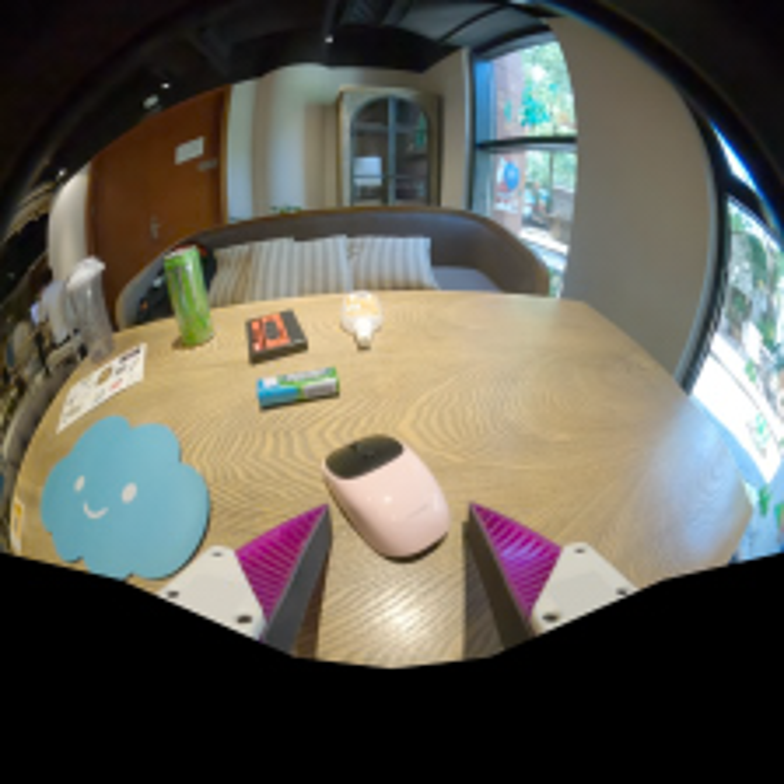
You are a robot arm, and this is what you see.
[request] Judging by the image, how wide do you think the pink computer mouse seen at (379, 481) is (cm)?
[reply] 5.8 centimeters.
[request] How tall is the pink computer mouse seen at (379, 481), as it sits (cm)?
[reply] 3.0 centimeters.
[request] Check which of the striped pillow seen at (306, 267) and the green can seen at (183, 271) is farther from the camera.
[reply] The striped pillow.
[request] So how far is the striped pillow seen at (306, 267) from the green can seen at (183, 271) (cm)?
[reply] 82.8 centimeters.
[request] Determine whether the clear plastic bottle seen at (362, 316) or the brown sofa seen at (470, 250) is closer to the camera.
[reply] The clear plastic bottle.
